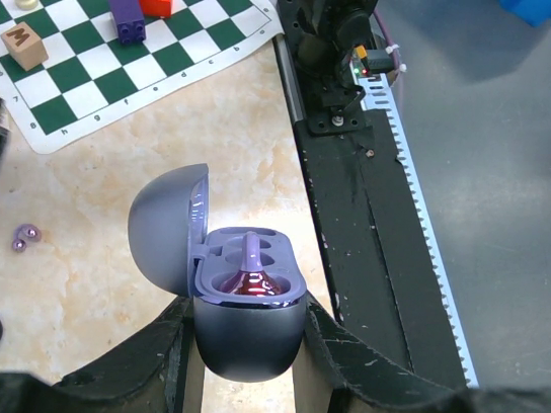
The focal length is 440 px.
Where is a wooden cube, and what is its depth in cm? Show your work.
Location: (23, 43)
Edge pixels: (11, 54), (39, 37)
Size in pixels = sqrt((39 - 11)**2 + (54 - 37)**2) = 33 px
Real size ~ 3.3 cm
Depth = focal length * real size / size in pixels = 440 * 3.3 / 33 = 44.0 cm
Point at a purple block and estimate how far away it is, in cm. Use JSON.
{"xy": [128, 27], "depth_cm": 48.0}
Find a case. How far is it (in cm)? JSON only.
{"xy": [232, 351], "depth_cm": 9.7}
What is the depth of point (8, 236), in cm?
42.4
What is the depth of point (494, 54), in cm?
57.6
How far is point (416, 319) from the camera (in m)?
0.453
